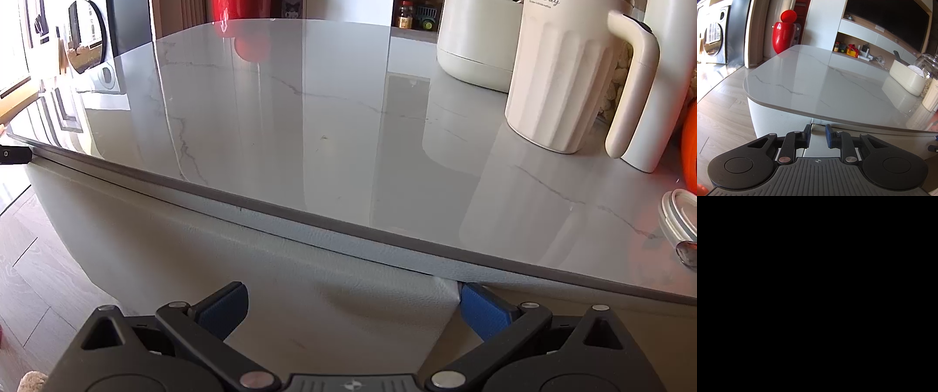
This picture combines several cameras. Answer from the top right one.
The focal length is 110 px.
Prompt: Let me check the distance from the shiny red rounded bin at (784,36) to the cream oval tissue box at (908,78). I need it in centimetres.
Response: My estimate is 118.3 cm.

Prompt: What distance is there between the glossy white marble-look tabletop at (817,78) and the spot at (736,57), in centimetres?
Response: Estimated: 146.5 cm.

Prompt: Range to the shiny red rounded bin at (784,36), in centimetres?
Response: The depth is 104.6 cm.

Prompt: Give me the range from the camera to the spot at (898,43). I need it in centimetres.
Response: Somewhere near 131.6 cm.

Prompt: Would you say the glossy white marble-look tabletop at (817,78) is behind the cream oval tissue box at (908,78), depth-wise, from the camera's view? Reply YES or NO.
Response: NO

